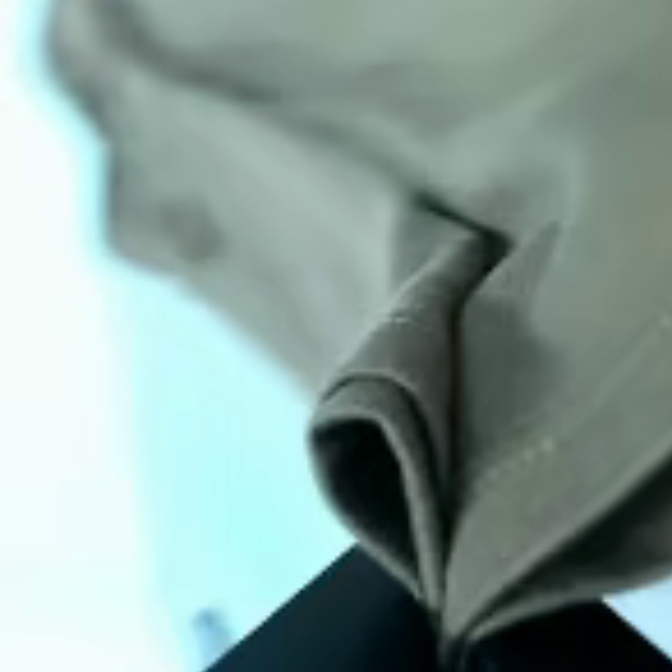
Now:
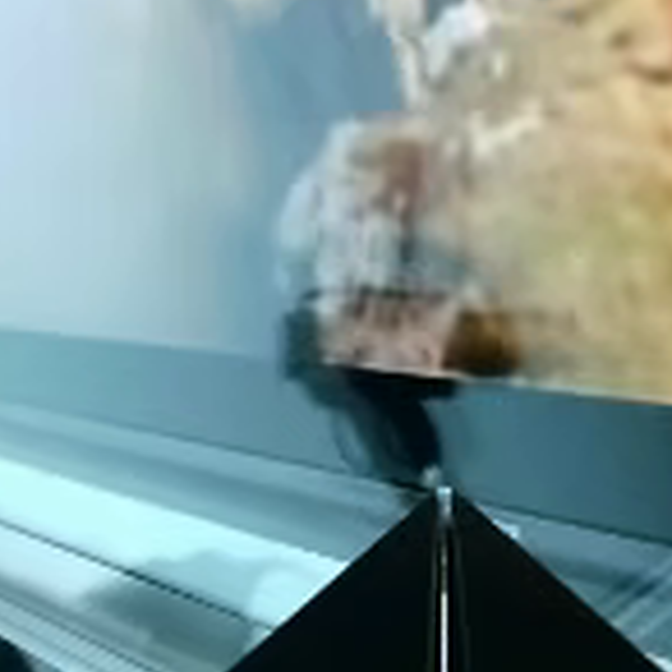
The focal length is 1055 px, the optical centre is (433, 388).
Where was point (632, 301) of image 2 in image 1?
out of view
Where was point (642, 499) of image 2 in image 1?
out of view
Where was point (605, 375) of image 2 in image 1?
out of view
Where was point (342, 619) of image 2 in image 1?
on the gripper
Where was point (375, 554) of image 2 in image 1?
on the gripper
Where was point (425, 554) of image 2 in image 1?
on the gripper
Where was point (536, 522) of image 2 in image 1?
out of view
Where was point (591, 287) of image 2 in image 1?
out of view
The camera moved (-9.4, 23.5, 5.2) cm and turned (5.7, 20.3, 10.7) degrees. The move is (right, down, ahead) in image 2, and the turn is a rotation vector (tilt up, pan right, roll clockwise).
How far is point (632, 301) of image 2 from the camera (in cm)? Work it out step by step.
Match in image 1: out of view, so can't triangulate
Depth ≈ 30.1 cm
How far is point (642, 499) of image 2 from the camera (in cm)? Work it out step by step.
Match in image 1: out of view, so can't triangulate
Depth ≈ 31.8 cm
